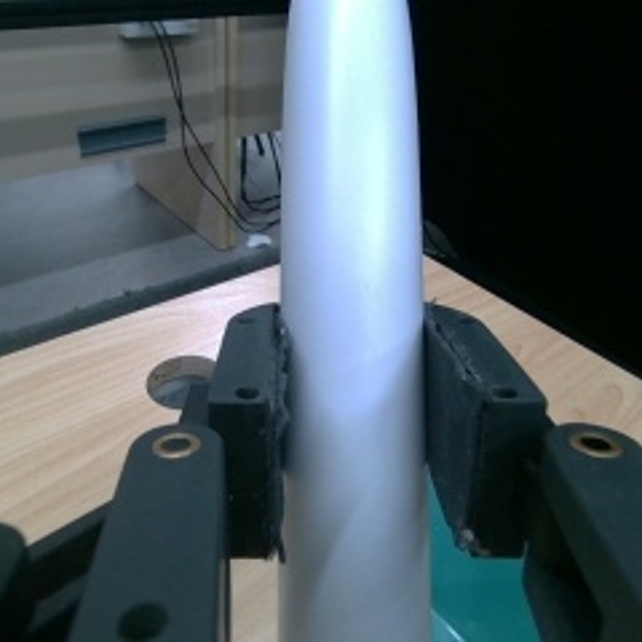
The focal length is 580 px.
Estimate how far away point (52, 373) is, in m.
0.357
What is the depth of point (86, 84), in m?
1.205
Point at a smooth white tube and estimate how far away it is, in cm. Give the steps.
Location: (357, 568)
Opposite edges: (287, 321), (421, 321)
Apparent size = 421 − 287 = 134 px
True size ≈ 2.2 cm
Distance = focal length × true size ÷ apparent size = 580 × 2.2 ÷ 134 = 9.5 cm
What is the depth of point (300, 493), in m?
0.092
